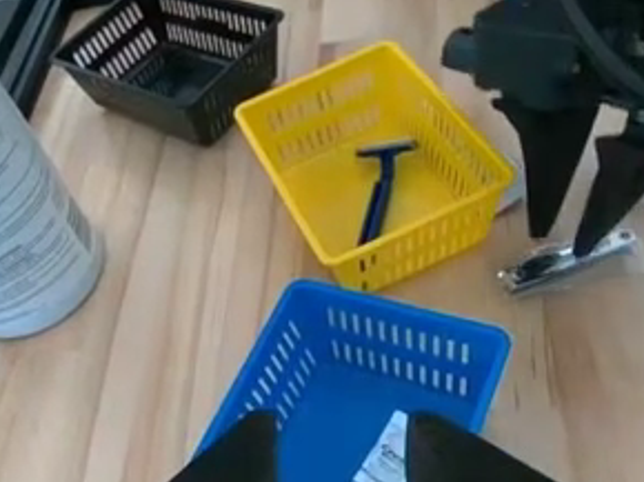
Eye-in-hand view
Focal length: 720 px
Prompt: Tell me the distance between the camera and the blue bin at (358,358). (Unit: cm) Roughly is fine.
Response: I'd estimate 39 centimetres.

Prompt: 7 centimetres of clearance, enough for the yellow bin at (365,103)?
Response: Nope.

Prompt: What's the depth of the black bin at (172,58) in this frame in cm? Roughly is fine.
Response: 60 centimetres, roughly.

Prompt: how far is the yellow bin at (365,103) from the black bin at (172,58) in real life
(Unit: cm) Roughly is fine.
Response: About 21 centimetres, straight-line.

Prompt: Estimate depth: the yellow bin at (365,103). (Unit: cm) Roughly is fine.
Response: 47 centimetres or so.

